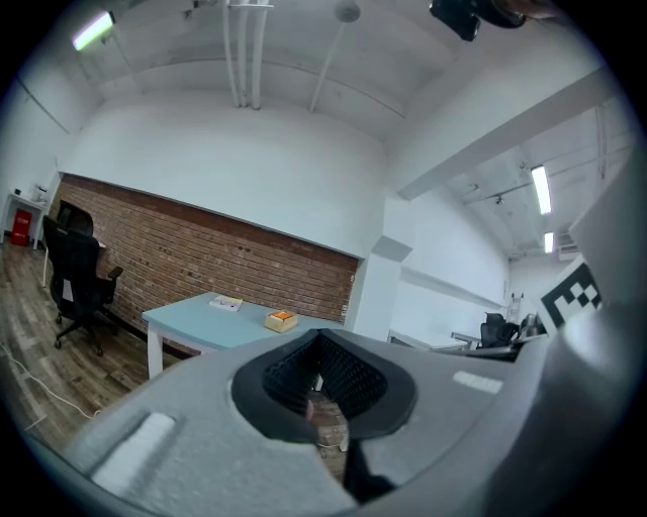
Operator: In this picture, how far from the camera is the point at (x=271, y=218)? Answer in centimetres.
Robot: approx. 124.1 cm
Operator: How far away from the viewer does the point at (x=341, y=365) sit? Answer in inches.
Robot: approx. 3.1 in
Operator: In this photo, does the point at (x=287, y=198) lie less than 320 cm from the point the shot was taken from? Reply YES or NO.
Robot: YES
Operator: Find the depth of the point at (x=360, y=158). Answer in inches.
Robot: approx. 63.7 in
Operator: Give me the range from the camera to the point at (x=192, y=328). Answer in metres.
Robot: approx. 0.494 m
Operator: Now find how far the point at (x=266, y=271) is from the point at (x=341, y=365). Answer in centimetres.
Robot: approx. 133.1 cm
